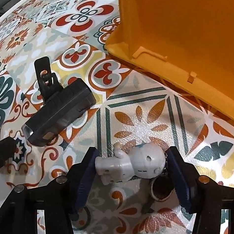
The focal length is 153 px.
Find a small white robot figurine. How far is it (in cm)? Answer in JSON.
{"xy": [130, 164], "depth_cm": 10.1}
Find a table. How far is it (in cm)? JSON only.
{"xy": [154, 121], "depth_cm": 13.7}
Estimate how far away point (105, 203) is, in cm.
11.1
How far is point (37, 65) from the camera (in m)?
0.111
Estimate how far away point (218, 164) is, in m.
0.120
